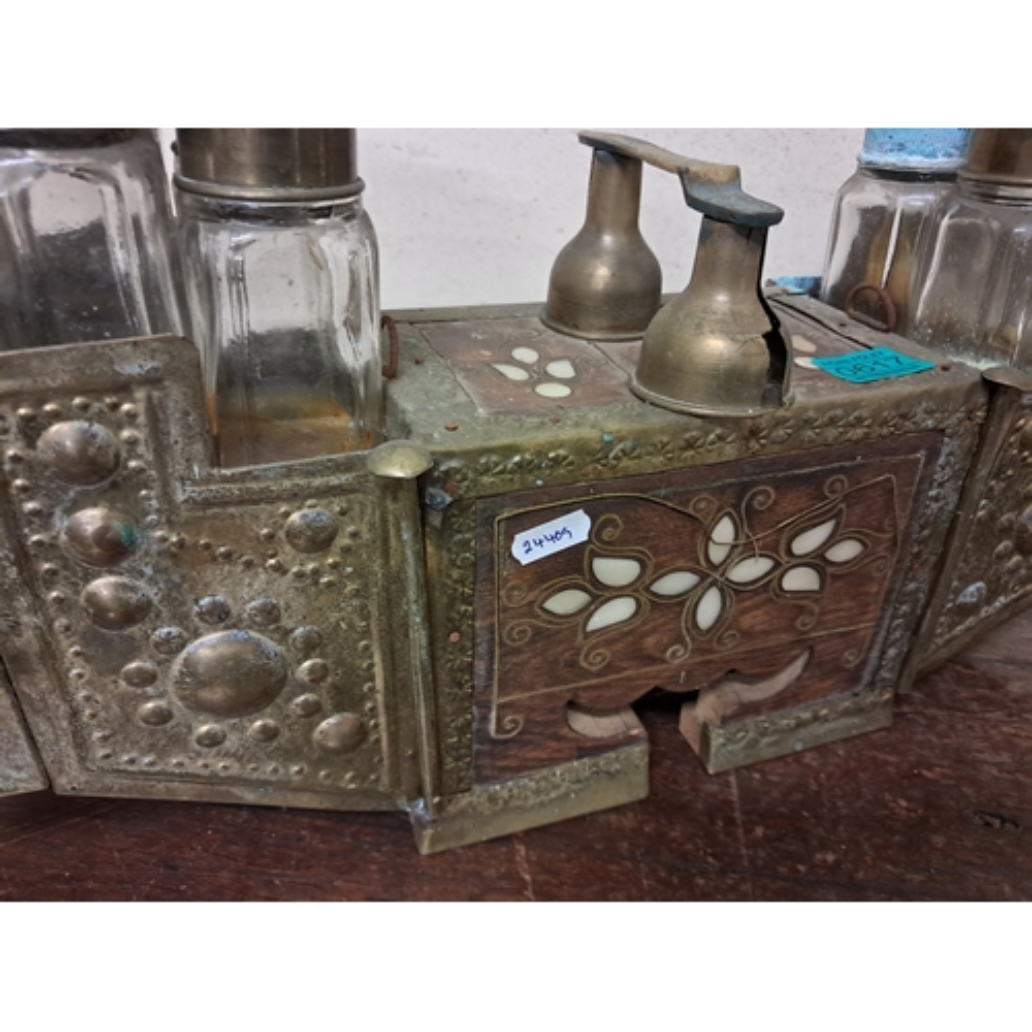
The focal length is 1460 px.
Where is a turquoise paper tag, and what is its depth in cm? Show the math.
Pixel: (874, 366)
Opposite edges: (814, 364), (933, 364)
Span in the image = 933 - 814 = 119 px
Real span ≈ 4.9 cm
Distance from the camera = focal length · real span / span in the image = 1460 · 4.9 / 119 = 60.1 cm
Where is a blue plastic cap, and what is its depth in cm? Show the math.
Pixel: (915, 149)
Opposite edges: (861, 151), (966, 149)
Span in the image = √((966 - 861)² + (151 - 149)²) = 105 px
Real span ≈ 4.7 cm
Distance from the camera = focal length · real span / span in the image = 1460 · 4.7 / 105 = 65.4 cm
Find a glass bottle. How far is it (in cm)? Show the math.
Pixel: (279, 292)
Opposite edges: (259, 131), (304, 457)
Span in the image = √((304 - 259)² + (457 - 131)²) = 329 px
Real span ≈ 12.0 cm
Distance from the camera = focal length · real span / span in the image = 1460 · 12.0 / 329 = 53.3 cm
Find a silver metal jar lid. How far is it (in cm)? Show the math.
Pixel: (269, 164)
Opposite edges: (178, 159), (356, 166)
Span in the image = √((356 - 178)² + (166 - 159)²) = 178 px
Real span ≈ 6.1 cm
Distance from the camera = focal length · real span / span in the image = 1460 · 6.1 / 178 = 50.0 cm
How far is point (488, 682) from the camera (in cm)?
56.2
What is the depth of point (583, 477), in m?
0.535
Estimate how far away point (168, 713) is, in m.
0.543
